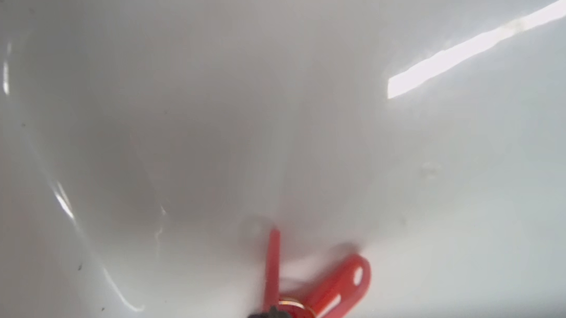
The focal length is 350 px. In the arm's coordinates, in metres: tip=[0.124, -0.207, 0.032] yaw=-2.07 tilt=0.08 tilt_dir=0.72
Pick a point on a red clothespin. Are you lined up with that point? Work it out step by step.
Red clothespin: pixel (322, 306)
Going straight down, the gripper lands at: (247, 241)
Gap right in the image ≈ 0.027 m
Gap up in the image ≈ -0.024 m
Image right, in the arm's axes = (cos(yaw), sin(yaw)) = (cos(-2.07), sin(-2.07)) = (-0.479, -0.878)
Image up, in the arm's axes = (-sin(yaw), cos(yaw)) = (0.878, -0.479)
Move = gap right × image right + gap up × image up = 0.027 × (-0.479, -0.878) + (-0.024) × (0.878, -0.479) = (-0.034, -0.012) m
Goal = tip + move = (0.124, -0.207) + (-0.034, -0.012) = (0.090, -0.219) m
Distance to move = √((-0.034)² + (-0.012)²) = 0.036 m
Lined up (within 0.02 m)? 0.036 ≥ 0.02, so no
